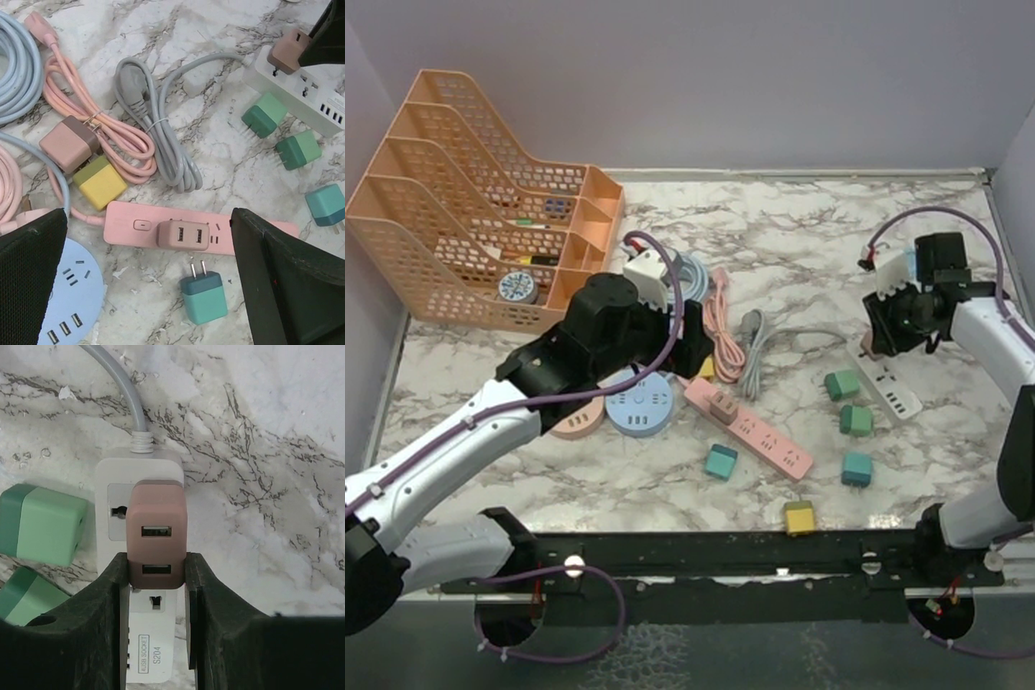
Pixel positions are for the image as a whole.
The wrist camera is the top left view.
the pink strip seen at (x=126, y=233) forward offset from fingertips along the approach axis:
7.7 cm
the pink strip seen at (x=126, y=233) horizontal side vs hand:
left
